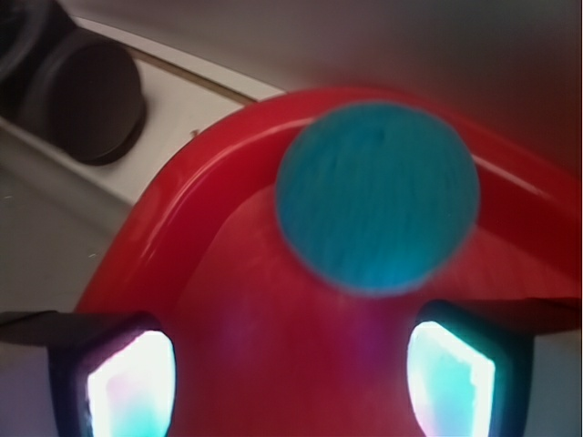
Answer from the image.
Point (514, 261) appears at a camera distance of 3.3 in.
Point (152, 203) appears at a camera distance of 3.0 in.
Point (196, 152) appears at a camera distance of 3.1 in.
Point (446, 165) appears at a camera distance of 2.8 in.
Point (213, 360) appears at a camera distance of 3.4 in.
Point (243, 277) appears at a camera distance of 3.5 in.
